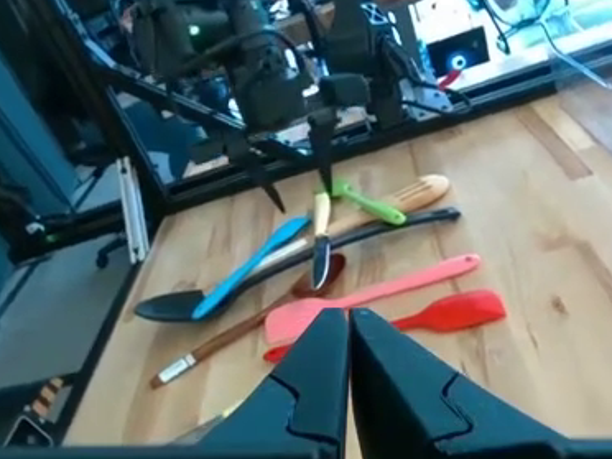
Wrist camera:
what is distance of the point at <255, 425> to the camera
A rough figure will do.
61 millimeters
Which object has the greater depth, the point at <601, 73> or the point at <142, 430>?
the point at <601, 73>
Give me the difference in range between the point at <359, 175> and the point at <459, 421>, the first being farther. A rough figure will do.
642 millimeters
